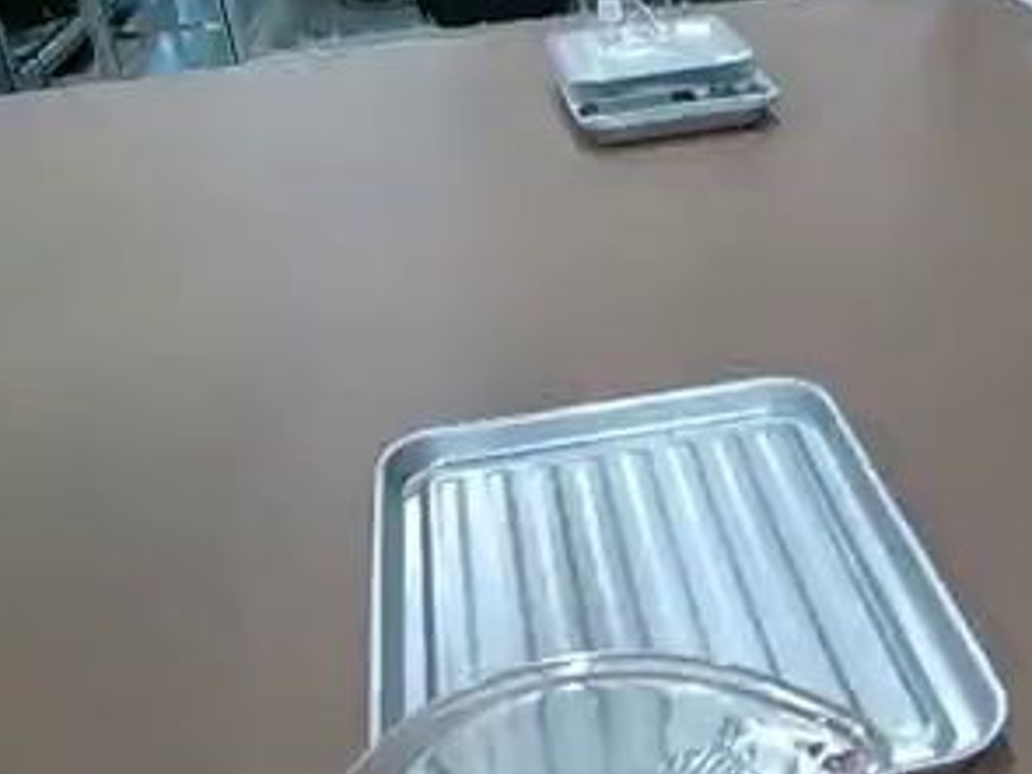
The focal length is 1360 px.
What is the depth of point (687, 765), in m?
0.17
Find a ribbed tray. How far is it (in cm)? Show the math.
Position in the image: (715, 523)
Edges: (377, 539), (942, 583)
Size in pixels = √((942 − 377)² + (583 − 539)²) = 567 px
Actual size ≈ 22.0 cm
Depth = focal length × actual size ÷ size in pixels = 1360 × 22.0 ÷ 567 = 52.8 cm
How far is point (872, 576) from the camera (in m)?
0.49
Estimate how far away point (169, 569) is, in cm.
54.2
